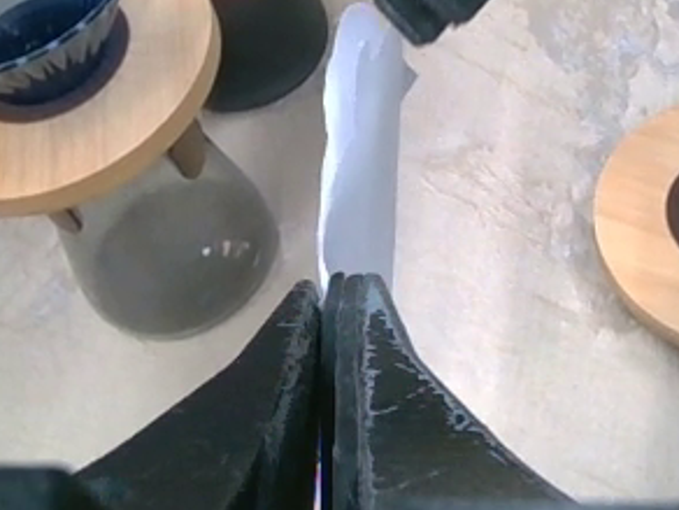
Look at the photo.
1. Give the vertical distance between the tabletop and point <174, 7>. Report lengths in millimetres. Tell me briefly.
It's 142 millimeters up.
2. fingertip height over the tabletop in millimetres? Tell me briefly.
The tips are 251 millimeters up.
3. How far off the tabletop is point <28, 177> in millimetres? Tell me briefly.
It's 140 millimeters up.
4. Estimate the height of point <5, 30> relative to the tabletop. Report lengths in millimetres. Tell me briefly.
It's 149 millimeters up.
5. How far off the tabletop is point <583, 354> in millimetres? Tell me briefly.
Its height is 0 millimeters.
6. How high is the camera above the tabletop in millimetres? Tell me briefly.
The camera is at 381 millimeters.
